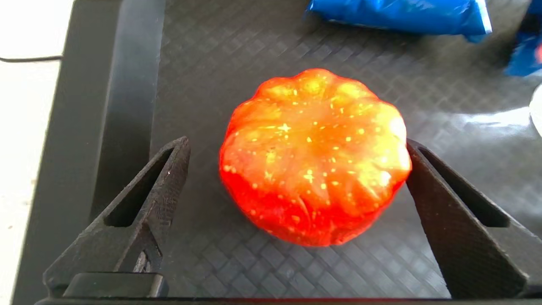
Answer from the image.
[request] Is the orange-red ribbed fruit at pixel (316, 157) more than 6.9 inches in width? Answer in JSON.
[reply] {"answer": false}
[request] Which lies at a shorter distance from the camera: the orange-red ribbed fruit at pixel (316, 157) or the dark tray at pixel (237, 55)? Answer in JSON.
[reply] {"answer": "orange-red ribbed fruit"}
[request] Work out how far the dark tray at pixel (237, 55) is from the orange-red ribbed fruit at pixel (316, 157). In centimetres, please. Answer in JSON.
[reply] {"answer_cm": 10.4}
